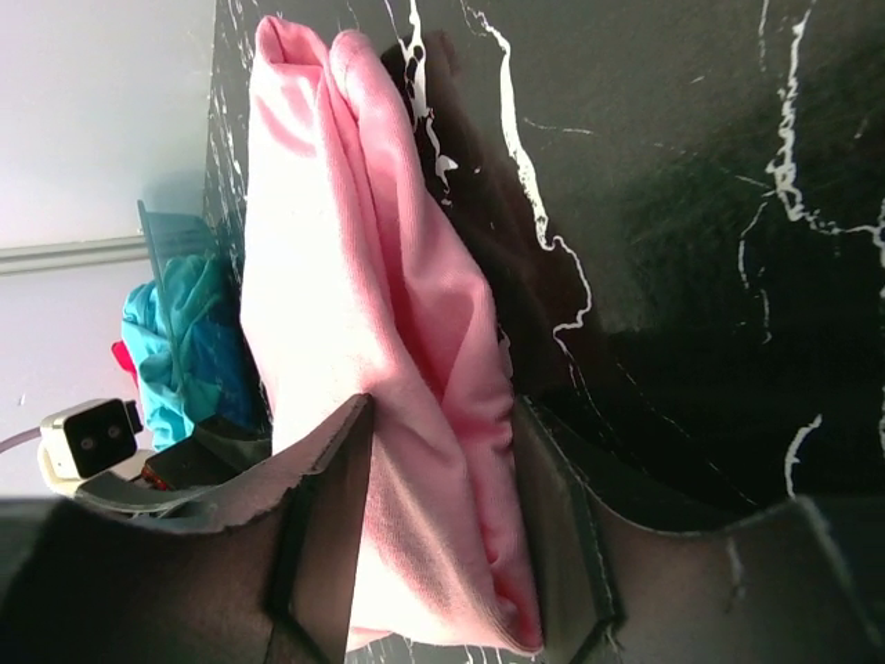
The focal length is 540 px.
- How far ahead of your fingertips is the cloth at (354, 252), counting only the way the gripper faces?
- approximately 0.035 meters
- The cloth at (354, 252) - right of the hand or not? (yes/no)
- no
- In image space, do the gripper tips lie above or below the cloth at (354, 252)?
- below
